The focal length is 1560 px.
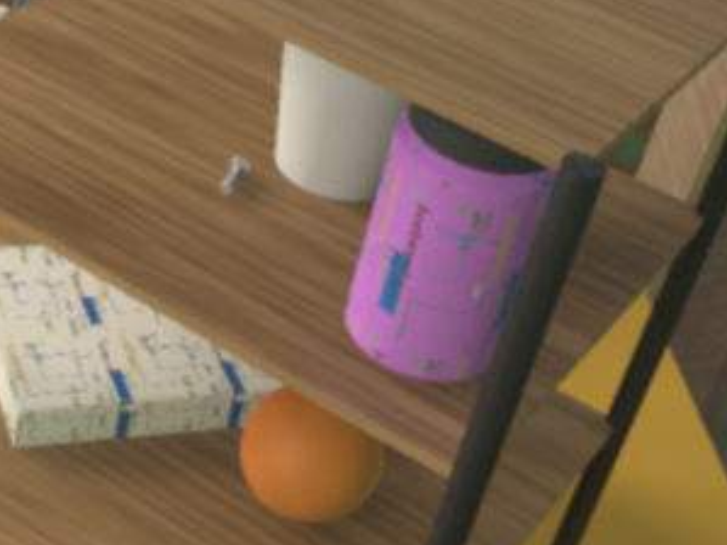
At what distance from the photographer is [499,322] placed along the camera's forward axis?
0.649 meters

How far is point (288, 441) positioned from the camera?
0.748 metres

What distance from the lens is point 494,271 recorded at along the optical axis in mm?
625

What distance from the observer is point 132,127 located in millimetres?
775

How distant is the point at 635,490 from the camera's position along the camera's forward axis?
1109mm

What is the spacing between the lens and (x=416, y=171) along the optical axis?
609mm

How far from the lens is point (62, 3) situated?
865mm
